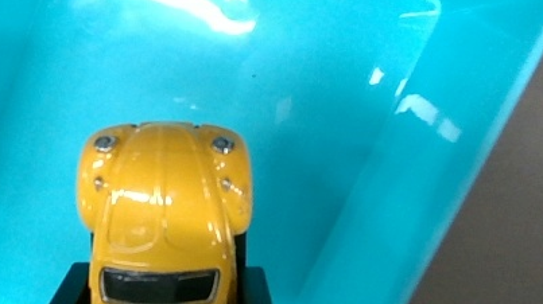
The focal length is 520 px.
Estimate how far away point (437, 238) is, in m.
0.220
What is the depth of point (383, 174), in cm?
28.6
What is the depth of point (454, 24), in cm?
27.4
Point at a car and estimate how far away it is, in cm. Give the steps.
Location: (163, 191)
Edge pixels: (89, 277), (237, 277)
Size in the image = 237 - 89 = 148 px
Actual size ≈ 3.8 cm
Depth = focal length * actual size / size in the image = 520 * 3.8 / 148 = 13.4 cm
